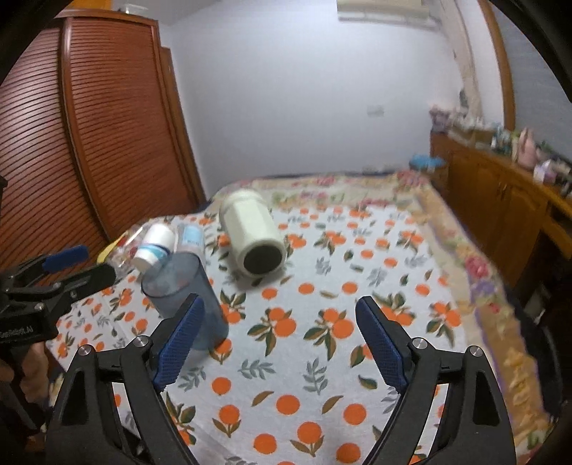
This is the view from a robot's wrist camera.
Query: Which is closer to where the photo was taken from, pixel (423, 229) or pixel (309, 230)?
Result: pixel (309, 230)
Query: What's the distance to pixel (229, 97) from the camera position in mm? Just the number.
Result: 1894
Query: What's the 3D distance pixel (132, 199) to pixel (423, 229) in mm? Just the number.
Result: 1348
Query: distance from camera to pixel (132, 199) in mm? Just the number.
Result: 911
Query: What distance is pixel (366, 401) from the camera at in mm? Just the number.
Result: 147
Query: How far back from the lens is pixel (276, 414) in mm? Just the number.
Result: 151
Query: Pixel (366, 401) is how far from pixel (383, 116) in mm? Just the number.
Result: 2272
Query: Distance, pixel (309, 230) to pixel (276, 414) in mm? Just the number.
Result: 310
